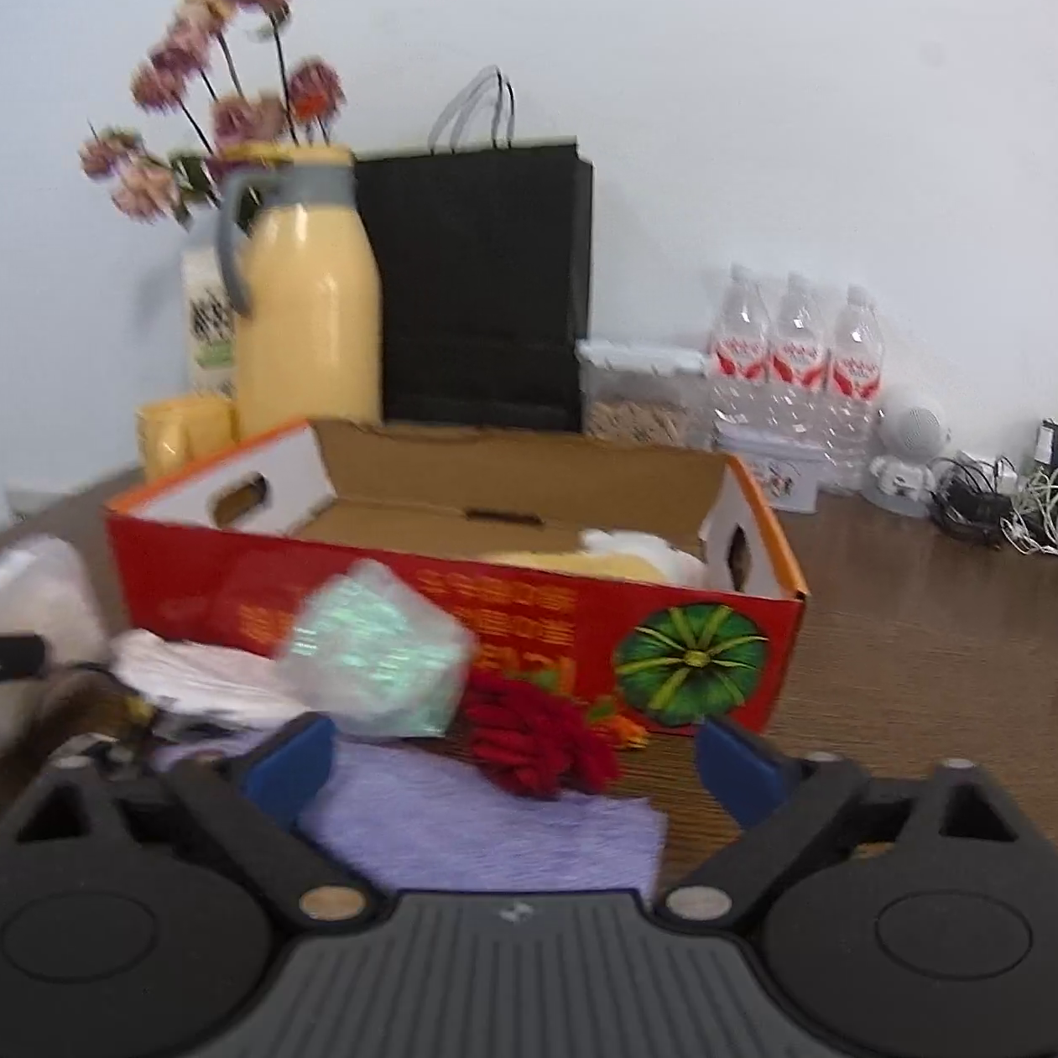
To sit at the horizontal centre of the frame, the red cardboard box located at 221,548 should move right.
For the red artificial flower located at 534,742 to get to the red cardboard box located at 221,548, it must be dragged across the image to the left.
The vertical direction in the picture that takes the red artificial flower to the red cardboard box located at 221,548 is up.
